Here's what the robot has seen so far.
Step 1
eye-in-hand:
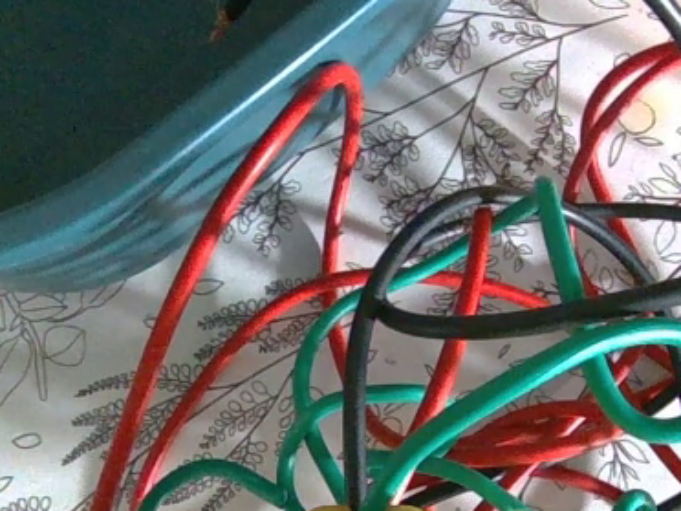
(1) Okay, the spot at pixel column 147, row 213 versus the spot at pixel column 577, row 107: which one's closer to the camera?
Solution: Should be the spot at pixel column 147, row 213.
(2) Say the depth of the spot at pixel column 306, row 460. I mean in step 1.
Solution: That's 14.4 centimeters.
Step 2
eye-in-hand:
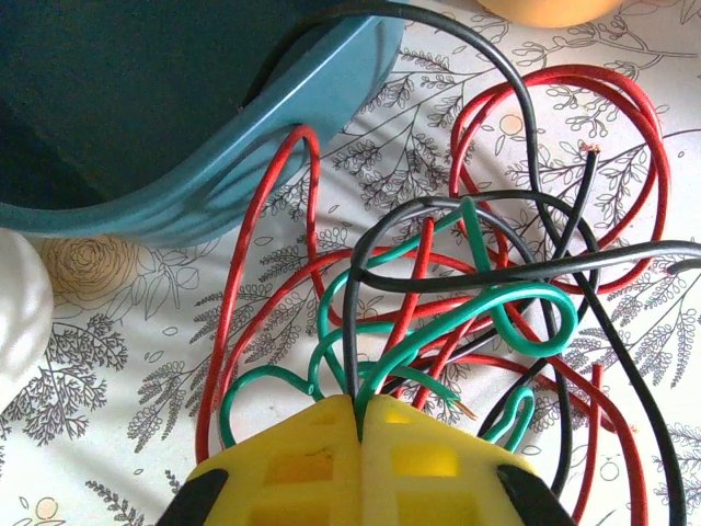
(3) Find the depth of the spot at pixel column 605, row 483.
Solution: About 14.0 centimeters from the camera.
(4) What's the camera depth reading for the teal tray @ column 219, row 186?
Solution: The teal tray @ column 219, row 186 sits about 11.5 centimeters away.
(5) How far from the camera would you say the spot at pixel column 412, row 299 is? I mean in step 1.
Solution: 15.4 centimeters, roughly.
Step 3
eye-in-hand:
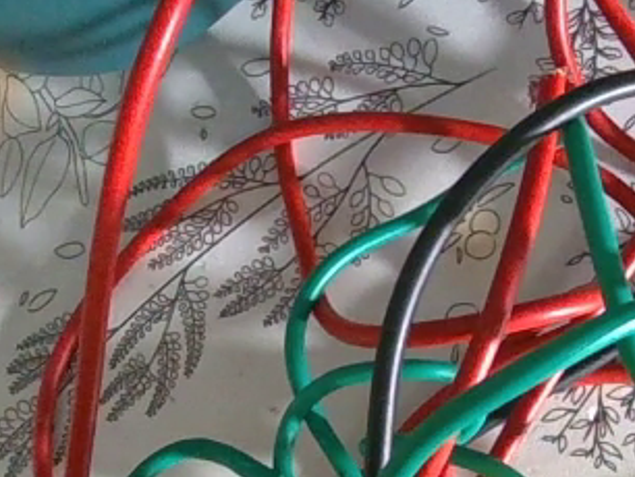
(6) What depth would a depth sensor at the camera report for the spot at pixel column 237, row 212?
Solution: I'd estimate 14.4 centimeters.
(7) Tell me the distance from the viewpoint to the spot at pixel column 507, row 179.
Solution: Depth: 13.6 centimeters.
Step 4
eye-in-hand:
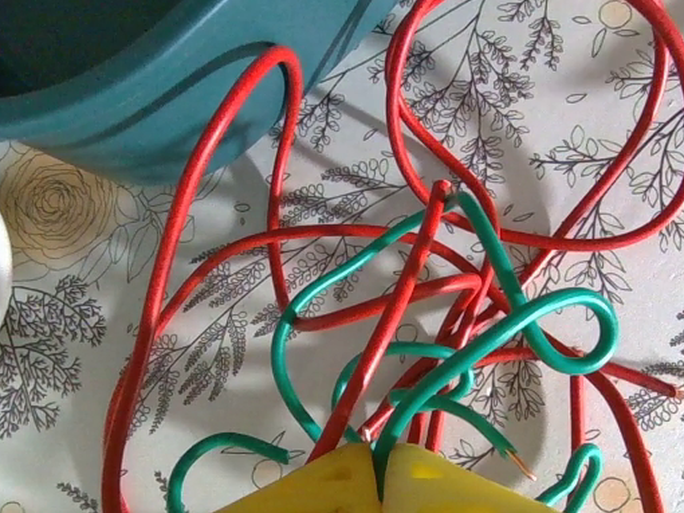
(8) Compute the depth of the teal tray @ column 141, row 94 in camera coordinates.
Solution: The teal tray @ column 141, row 94 sits about 9.5 centimeters away.
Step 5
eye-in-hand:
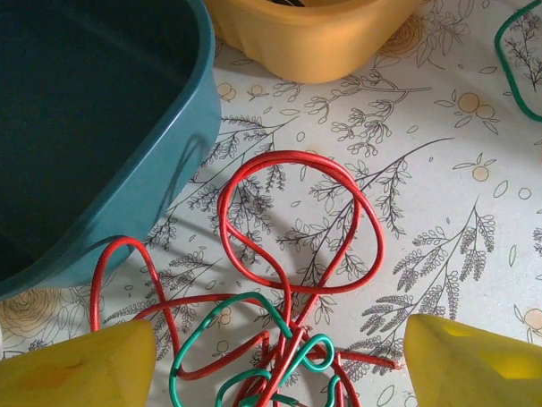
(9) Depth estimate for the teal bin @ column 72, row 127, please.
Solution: Depth: 21.5 centimeters.
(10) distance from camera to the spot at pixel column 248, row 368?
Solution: 16.5 centimeters from the camera.
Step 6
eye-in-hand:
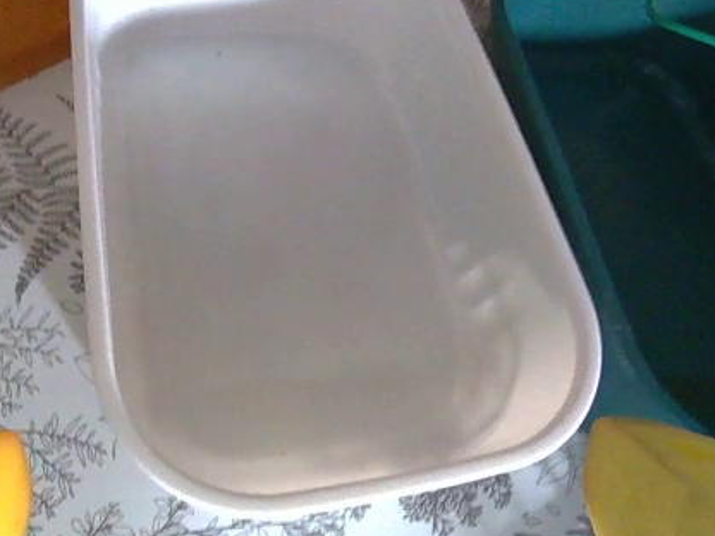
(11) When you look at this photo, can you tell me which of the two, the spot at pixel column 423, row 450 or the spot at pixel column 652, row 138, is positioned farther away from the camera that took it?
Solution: I think the spot at pixel column 652, row 138.
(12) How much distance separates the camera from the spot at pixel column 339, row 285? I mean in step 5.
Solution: It's roughly 17.2 centimeters from the lens.
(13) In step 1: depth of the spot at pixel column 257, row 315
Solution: 14.9 centimeters, roughly.
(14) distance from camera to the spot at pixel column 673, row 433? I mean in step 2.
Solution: About 14.2 centimeters from the camera.
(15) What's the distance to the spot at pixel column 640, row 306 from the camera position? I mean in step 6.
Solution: About 32.2 centimeters.
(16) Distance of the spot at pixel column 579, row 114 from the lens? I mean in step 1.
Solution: I'd estimate 16.7 centimeters.
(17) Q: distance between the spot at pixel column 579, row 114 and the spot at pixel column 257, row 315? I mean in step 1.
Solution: roughly 8.8 centimeters
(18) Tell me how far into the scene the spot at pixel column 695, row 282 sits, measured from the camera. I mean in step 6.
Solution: Looks like 33.6 centimeters.
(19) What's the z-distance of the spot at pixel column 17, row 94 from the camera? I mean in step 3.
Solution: I'd estimate 15.5 centimeters.
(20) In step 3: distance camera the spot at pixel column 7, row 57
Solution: 13.2 centimeters.
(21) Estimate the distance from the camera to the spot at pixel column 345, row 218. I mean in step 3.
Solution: It's about 14.0 centimeters away.
